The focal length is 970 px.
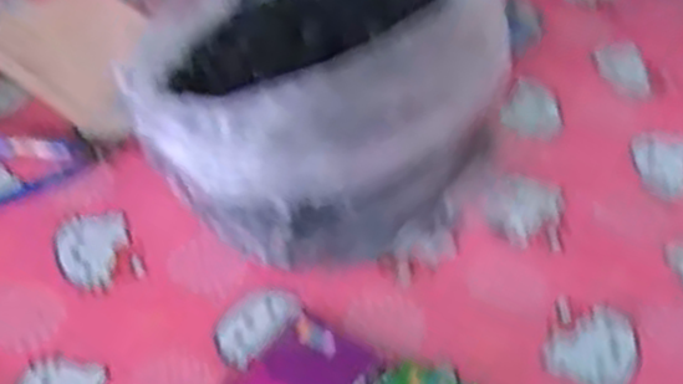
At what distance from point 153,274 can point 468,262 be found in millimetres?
272

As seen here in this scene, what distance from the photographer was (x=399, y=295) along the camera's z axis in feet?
2.674

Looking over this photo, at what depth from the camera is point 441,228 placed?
2.828 ft

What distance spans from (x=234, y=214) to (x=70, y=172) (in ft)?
0.627

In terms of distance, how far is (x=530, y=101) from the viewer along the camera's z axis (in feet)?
3.392

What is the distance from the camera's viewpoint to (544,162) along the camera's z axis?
3.159ft

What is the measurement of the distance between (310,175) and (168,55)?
0.203 metres

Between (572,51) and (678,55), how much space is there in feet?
0.394

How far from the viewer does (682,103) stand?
104.5cm

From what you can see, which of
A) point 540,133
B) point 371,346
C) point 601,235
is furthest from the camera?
point 540,133

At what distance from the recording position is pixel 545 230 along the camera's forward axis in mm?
882

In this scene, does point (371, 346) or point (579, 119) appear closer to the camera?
point (371, 346)

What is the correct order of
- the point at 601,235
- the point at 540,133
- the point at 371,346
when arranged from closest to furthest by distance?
the point at 371,346 → the point at 601,235 → the point at 540,133

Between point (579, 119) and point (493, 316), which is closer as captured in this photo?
point (493, 316)

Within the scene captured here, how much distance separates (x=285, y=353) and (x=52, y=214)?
10.43 inches

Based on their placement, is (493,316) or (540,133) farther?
(540,133)

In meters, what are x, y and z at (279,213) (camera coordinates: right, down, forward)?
(-0.053, 0.017, 0.816)

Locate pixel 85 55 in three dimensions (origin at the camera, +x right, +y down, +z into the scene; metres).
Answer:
(-0.303, -0.162, 1.132)

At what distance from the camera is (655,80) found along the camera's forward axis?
1082mm

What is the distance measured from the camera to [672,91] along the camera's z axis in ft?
3.494

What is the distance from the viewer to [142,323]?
78.2 cm

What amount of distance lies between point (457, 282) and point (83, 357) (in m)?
0.312

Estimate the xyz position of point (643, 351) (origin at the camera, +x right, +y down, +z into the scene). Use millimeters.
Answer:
(244, 128, 788)
